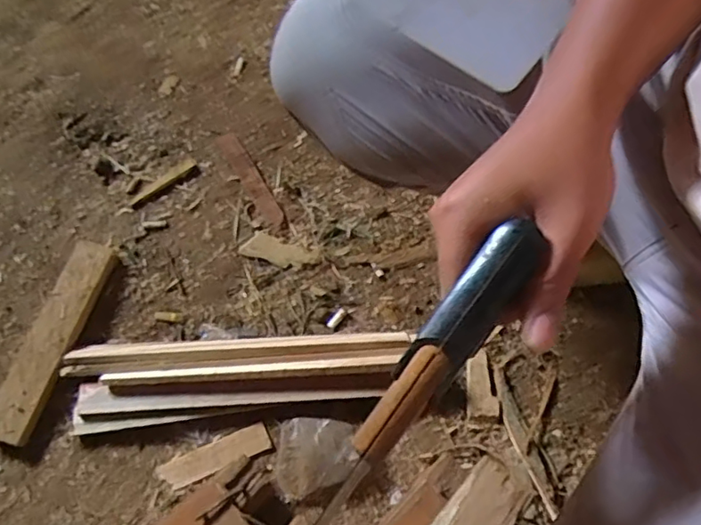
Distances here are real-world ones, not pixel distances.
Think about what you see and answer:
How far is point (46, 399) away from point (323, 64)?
1.596 feet

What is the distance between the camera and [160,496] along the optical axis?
61.7 centimetres

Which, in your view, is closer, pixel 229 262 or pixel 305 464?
pixel 305 464

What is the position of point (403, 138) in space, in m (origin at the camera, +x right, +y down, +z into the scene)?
(0.042, -0.101, 0.475)

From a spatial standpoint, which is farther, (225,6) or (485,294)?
(225,6)

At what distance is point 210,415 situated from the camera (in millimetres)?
649

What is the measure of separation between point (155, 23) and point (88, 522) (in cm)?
74.0

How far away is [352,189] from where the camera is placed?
0.80m

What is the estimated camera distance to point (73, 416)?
2.097 feet

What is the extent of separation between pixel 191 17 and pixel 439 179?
661mm

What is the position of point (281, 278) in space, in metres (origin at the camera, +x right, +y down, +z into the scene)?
(-0.089, 0.021, 0.736)

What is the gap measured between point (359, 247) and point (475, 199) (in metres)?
0.45

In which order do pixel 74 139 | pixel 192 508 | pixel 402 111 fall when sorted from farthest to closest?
pixel 74 139 > pixel 192 508 > pixel 402 111

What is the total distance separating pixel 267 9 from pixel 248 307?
53.3 cm

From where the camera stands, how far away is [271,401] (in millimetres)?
648

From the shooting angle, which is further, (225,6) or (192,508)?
(225,6)

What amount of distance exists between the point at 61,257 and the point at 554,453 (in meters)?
0.64

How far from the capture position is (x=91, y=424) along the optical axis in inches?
25.04

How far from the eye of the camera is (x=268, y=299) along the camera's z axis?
0.72 m

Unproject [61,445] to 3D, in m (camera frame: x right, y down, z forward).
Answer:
(-0.325, 0.206, 0.636)

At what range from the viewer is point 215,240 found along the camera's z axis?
0.76m

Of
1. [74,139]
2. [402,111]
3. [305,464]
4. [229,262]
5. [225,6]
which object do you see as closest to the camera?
[402,111]

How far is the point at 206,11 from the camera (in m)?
0.95
